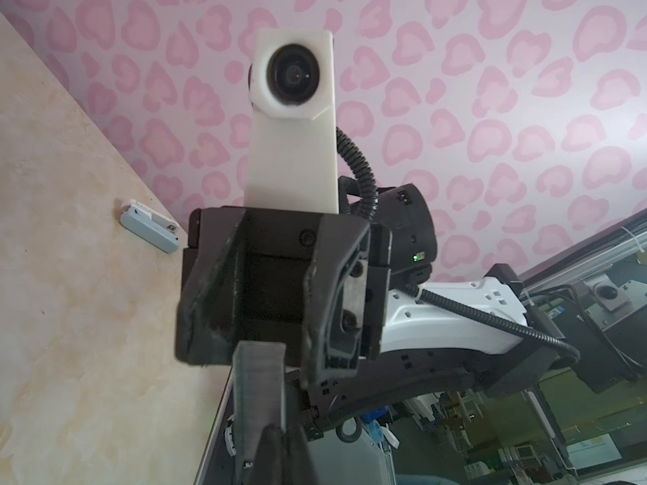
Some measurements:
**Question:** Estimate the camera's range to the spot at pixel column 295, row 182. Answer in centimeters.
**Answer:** Approx. 16.0 cm.

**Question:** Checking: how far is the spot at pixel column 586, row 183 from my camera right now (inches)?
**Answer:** Approx. 26.4 in.

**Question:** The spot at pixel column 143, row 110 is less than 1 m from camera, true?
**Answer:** Yep.

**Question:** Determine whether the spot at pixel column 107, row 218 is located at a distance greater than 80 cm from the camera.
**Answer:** Nope.

